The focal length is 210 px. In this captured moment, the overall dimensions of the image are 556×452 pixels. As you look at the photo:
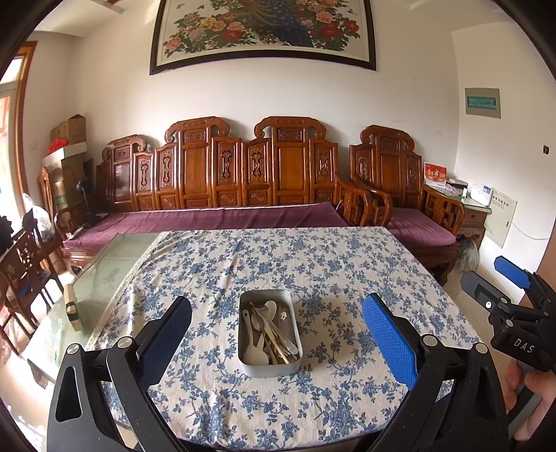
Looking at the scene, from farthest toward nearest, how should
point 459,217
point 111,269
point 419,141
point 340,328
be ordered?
point 419,141 → point 459,217 → point 111,269 → point 340,328

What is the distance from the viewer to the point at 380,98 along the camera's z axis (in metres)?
1.309

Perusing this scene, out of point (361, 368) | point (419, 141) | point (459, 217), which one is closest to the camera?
point (361, 368)

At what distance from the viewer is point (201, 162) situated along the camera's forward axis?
1437 millimetres

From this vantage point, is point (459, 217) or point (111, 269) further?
point (459, 217)

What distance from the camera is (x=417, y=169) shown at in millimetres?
1488

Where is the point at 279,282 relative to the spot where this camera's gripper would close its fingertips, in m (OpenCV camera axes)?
(0.007, 0.100, 0.491)

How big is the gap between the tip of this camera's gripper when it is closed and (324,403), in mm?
330

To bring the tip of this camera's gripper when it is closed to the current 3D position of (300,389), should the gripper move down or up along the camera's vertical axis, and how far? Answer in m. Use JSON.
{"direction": "down", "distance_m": 0.255}

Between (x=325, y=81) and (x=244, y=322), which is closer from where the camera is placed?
(x=244, y=322)

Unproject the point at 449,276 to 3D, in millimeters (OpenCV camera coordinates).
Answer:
(1425, 330, 1324)

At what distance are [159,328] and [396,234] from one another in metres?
1.232

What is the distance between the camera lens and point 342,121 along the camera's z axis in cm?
141.5

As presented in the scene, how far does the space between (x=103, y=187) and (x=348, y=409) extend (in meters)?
2.178

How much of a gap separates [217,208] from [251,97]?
86.9 cm

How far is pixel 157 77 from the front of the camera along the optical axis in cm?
115.1

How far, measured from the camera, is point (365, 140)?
56.79 inches

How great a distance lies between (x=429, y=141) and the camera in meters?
1.428

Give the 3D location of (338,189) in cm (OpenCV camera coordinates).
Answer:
(43.5, -34.1, 147.0)

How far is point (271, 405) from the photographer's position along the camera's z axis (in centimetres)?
29.8

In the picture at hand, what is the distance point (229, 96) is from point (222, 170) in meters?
0.581

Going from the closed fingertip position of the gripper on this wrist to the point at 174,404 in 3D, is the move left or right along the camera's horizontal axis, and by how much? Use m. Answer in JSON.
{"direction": "left", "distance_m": 0.195}

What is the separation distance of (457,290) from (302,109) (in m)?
1.842

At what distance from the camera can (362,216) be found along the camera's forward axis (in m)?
1.044

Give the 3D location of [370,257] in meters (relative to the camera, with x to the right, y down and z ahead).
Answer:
(0.343, 0.075, 0.732)

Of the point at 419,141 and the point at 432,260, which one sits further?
the point at 419,141

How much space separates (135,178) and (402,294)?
1898 millimetres
